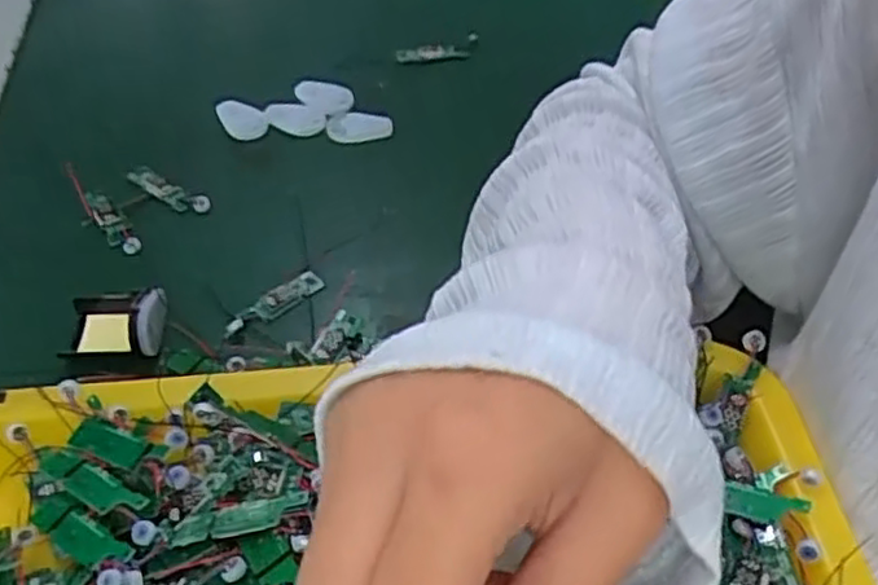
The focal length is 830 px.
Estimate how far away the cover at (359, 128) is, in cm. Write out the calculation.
Endpoints: (325, 129), (393, 129)
Actual size ≈ 3.8 cm
Apparent size = 393 - 325 = 68 px
Distance = focal length · actual size / apparent size = 830 · 3.8 / 68 = 46.4 cm
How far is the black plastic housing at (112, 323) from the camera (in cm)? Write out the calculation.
Endpoints: (78, 323), (166, 323)
Actual size ≈ 3.9 cm
Apparent size = 166 - 78 = 88 px
Distance = focal length · actual size / apparent size = 830 · 3.9 / 88 = 36.8 cm
